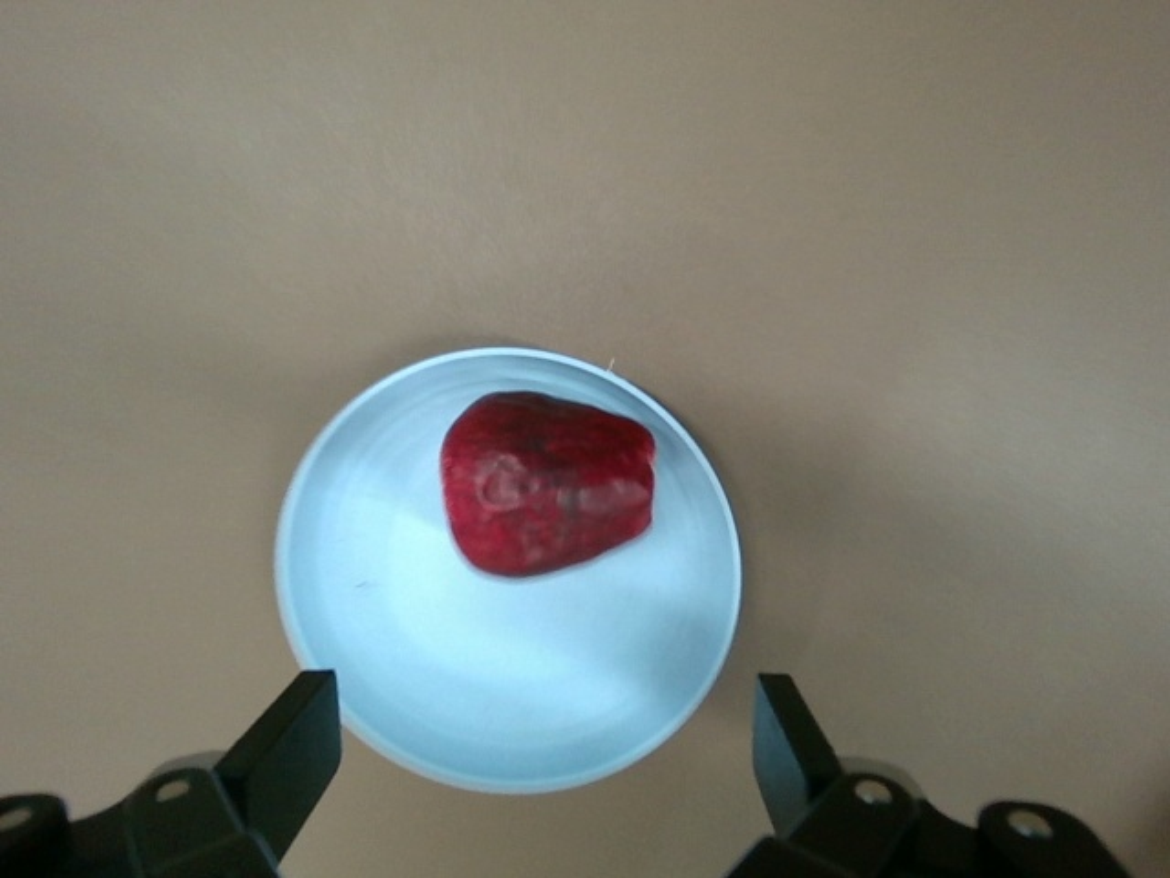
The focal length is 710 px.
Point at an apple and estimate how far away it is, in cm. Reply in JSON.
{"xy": [547, 483], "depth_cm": 24.6}
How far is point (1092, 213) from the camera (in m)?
0.298
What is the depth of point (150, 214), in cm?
30.6
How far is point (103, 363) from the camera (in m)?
0.318
